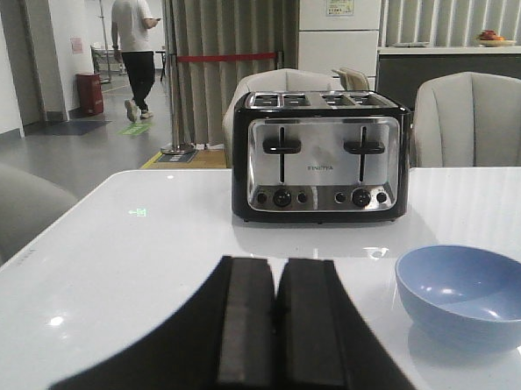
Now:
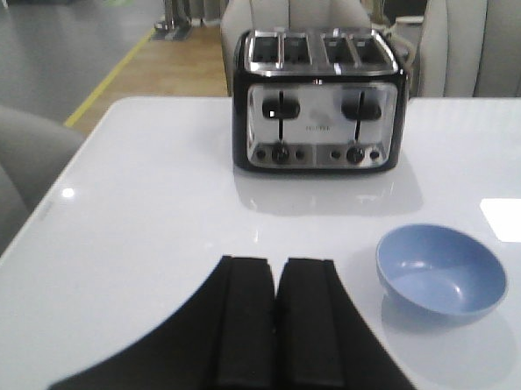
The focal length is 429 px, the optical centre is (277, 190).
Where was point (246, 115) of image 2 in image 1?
[247, 156]
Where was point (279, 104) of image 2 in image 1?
[280, 141]
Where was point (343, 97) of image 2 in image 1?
[344, 133]
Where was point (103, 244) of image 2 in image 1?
[80, 283]
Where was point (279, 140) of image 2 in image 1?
[280, 183]
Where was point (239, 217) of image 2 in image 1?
hidden
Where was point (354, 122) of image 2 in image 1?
[358, 160]
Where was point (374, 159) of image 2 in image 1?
[381, 202]
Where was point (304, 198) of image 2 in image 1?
[309, 241]
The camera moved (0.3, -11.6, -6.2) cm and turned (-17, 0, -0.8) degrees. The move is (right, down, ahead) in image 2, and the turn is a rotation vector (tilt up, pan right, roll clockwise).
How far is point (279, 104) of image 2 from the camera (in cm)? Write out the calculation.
Match in image 1: (280, 141)
Lens distortion: small
Without the rotation = (280, 141) rotated by (17, 0, 0.8) degrees = (282, 3)
Disparity in y = 3 - 104 = -101 px
Pixels from centre = 3 - 190 = -187 px
Depth = (focal length * move down - pixels from centre * move ahead) / disparity = (429 * (-11.6) - (-187) * (-6.2)) / (-101) = (-4976.4 - 1159.4) / (-101) = -6135.8 / (-101) = 60.8 cm
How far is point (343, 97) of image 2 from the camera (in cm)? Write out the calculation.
Match in image 1: (344, 133)
Lens distortion: small
Without the rotation = (344, 133) rotated by (17, 0, 0.8) degrees = (352, -5)
Disparity in y = -5 - 97 = -102 px
Pixels from centre = -5 - 190 = -195 px
Depth = (focal length * move down - pixels from centre * move ahead) / disparity = (429 * (-11.6) - (-195) * (-6.2)) / (-102) = (-4976.4 - 1209) / (-102) = -6185.4 / (-102) = 60.6 cm
